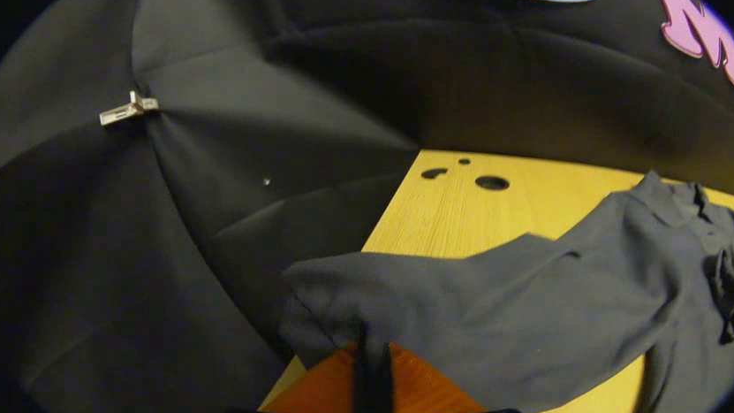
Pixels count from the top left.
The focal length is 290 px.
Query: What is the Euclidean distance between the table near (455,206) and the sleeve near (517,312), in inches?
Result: 8.8in
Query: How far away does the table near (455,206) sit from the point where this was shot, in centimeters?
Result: 38.4cm
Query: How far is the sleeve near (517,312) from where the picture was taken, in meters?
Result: 0.179m
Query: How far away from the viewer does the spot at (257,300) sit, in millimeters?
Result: 498mm
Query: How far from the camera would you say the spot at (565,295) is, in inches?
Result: 7.3in
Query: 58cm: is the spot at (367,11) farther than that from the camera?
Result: no
